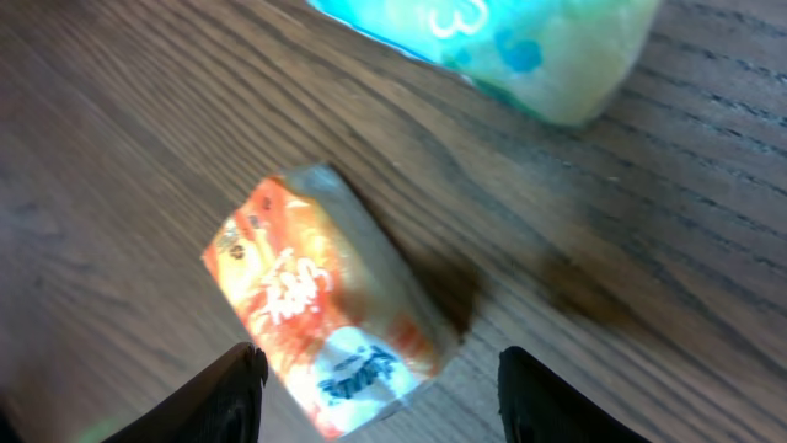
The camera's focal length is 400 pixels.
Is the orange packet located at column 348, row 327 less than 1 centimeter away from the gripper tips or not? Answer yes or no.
No
